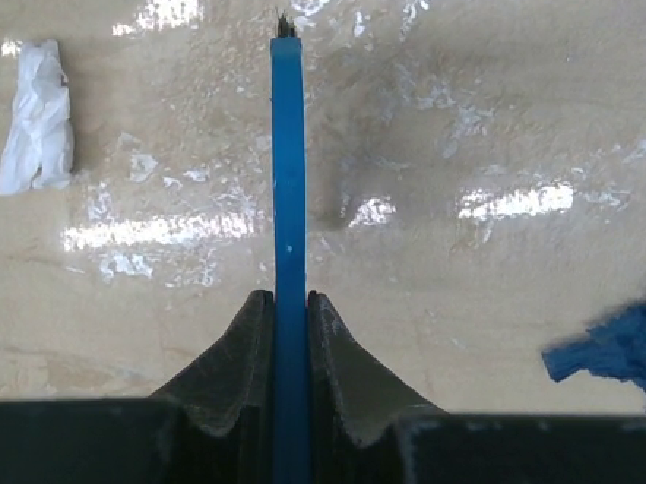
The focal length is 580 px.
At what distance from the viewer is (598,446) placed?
0.033 m

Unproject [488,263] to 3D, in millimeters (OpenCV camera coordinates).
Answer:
(73, 10, 258)

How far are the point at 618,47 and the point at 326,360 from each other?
0.189m

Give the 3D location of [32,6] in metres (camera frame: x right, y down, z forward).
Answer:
(-0.131, -0.106, 0.250)

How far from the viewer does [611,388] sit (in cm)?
26.9

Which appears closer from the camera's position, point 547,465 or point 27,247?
point 547,465

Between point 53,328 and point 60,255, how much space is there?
4.6 cm

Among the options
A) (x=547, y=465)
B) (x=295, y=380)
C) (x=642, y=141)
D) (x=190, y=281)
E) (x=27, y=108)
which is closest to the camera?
(x=547, y=465)

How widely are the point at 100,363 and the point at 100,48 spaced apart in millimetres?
168

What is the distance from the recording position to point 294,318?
121mm

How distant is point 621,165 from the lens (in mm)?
234

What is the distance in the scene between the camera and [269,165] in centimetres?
25.9

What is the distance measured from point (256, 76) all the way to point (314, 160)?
4.4 cm

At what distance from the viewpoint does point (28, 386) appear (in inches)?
12.95

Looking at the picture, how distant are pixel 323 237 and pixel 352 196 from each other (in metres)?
0.024

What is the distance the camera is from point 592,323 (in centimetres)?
25.9

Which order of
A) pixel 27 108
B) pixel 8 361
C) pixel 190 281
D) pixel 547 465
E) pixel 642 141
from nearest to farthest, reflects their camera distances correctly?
pixel 547 465 < pixel 642 141 < pixel 27 108 < pixel 190 281 < pixel 8 361

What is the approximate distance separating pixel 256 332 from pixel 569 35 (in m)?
0.180

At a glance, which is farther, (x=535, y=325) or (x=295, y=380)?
(x=535, y=325)

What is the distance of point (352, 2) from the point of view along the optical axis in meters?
0.229

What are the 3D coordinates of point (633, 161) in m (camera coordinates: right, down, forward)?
(0.124, -0.032, 0.233)

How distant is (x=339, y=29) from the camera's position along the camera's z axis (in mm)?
233

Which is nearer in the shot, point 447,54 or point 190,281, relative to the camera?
point 447,54
